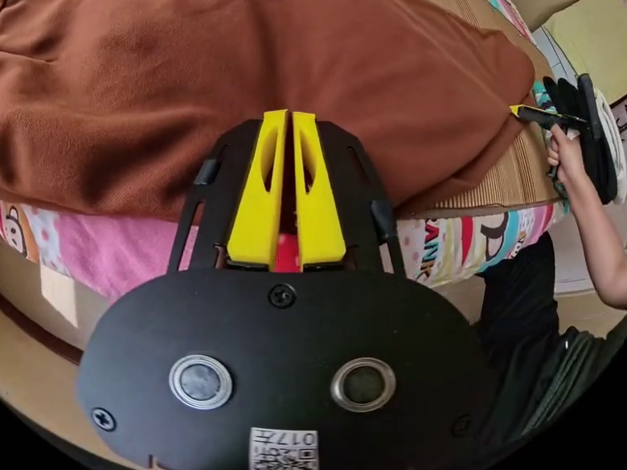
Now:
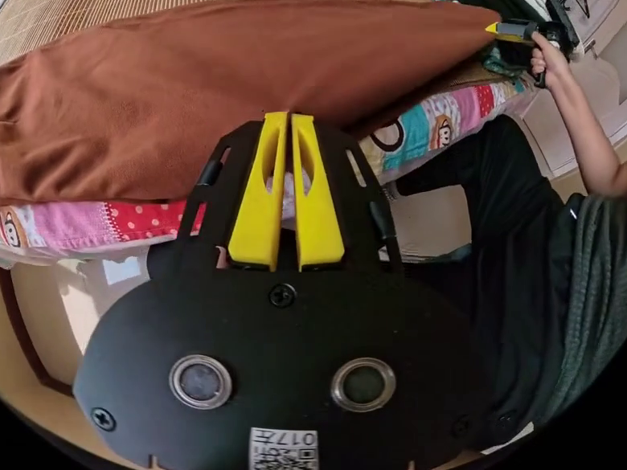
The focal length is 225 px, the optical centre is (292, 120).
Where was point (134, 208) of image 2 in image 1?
hidden
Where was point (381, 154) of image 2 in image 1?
[482, 262]
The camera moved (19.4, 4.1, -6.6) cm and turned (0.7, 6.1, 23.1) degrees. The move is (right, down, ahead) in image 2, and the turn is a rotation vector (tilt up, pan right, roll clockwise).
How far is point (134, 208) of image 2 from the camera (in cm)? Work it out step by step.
Same point in image 1: hidden, so can't triangulate
Depth by eye: about 20.9 cm
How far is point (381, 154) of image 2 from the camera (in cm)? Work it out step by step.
Same point in image 1: (482, 262)
Lens distortion: too large to triangulate
Depth by eye: about 32.8 cm
